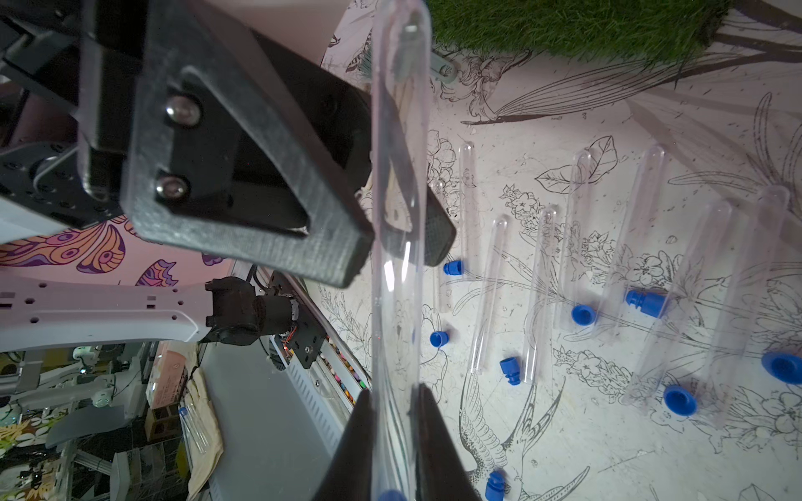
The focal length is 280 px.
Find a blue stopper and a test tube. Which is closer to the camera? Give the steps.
Blue stopper: at (678, 399), depth ≈ 18.8 cm
Test tube: at (499, 225), depth ≈ 29.5 cm
Comparison: 18.8 < 29.5
Answer: blue stopper
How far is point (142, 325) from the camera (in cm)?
33.0
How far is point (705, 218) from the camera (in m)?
0.198
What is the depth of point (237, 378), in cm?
62.8
